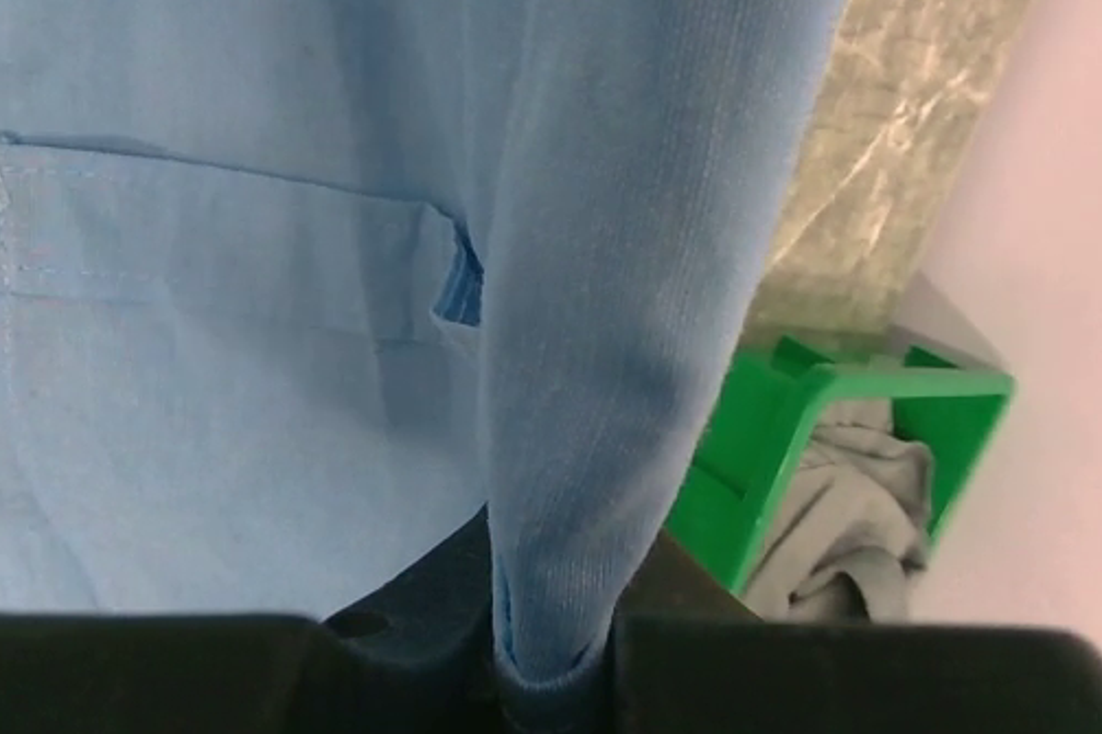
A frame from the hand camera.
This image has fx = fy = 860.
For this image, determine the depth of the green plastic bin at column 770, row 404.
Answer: 35.2 centimetres
